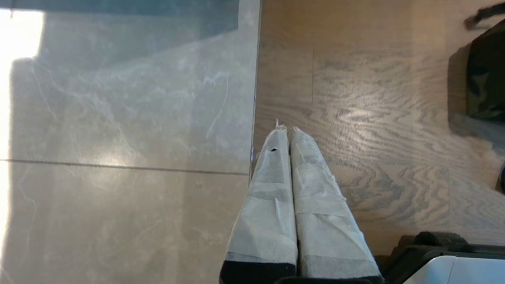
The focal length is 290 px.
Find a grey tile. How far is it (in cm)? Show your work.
Pixel: (133, 87)
Edge pixels: (11, 69), (254, 84)
Apparent size = sqrt((254 - 11)**2 + (84 - 69)**2) = 243 px
Real size ~ 58.4 cm
Distance from the camera = focal length * real size / apparent size = 290 * 58.4 / 243 = 69.7 cm
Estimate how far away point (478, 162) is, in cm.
64.0
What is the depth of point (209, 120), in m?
0.660
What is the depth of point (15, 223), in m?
0.645
